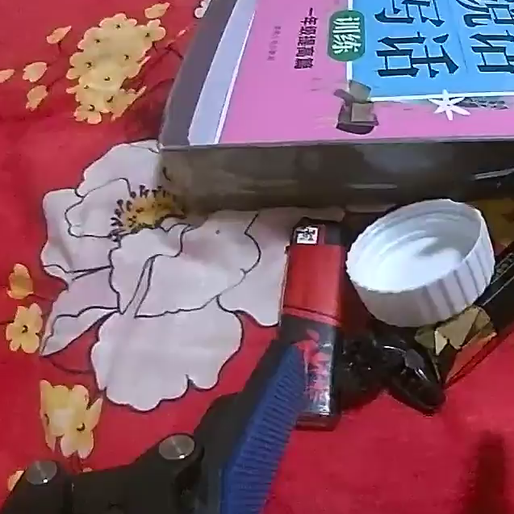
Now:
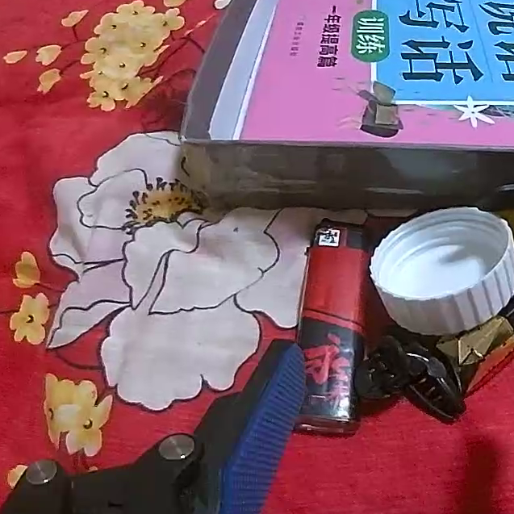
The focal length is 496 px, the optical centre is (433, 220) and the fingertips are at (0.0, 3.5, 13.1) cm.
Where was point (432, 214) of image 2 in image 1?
[408, 207]
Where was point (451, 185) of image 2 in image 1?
[427, 178]
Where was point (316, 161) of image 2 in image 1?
[294, 161]
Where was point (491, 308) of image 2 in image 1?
[466, 298]
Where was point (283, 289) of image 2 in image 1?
[264, 288]
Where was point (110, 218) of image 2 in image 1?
[96, 227]
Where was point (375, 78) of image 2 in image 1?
[351, 77]
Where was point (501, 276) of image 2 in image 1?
[474, 265]
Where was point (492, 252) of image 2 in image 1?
[467, 241]
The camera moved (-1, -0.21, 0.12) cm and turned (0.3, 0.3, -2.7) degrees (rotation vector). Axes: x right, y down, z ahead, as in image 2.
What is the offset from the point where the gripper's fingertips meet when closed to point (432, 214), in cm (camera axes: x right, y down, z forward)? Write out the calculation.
In image 1: (408, 207)
Lens distortion: small
Without the rotation = (408, 207) rotated by (-0.3, -0.3, 2.7) degrees = (406, 208)
Disparity in x = 406 - 432 = -26 px
Pixels from centre = 406 - 433 = -27 px
Depth = (focal length * move right - pixels from centre * move ahead) / disparity = (496 * (-1) - (-27) * 0.12) / (-26) = (-496 - (-3.24)) / (-26) = -492.76 / (-26) = 19.0 cm
Right of the camera = (x - centre x) * depth / focal length = (432 - 433) * 19.0 / 496 = 0.0 cm
Down from the camera = (y - centre y) * depth / focal length = (214 - 220) * 19.0 / 496 = -0.2 cm
From the fingertips = (right, down, depth) - fingertips = (0.0, -0.2, 19.0) - (0.0, 3.5, 13.1) = (0.0, -3.7, 5.9) cm
Is that point where the fingertips would close? no
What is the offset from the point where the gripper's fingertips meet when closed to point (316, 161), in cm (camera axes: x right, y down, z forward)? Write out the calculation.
In image 1: (294, 161)
Lens distortion: too large to triangulate
Estimated depth ~ 17.3 cm
Right of the camera = (x - centre x) * depth / focal length = (316 - 433) * 17.3 / 496 = -4.1 cm
Down from the camera = (y - centre y) * depth / focal length = (161 - 220) * 17.3 / 496 = -2.1 cm
From the fingertips = (right, down, depth) - fingertips = (-4.1, -2.1, 17.3) - (0.0, 3.5, 13.1) = (-4.1, -5.6, 4.2) cm
Is that point where the fingertips would close? no
